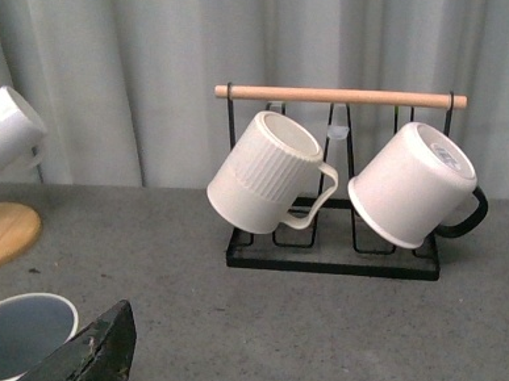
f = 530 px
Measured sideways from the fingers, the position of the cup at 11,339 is 21.6 cm left.
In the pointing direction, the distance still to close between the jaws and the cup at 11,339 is 19.8 cm.
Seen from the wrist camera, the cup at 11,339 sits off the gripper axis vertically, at 20.9 cm down.
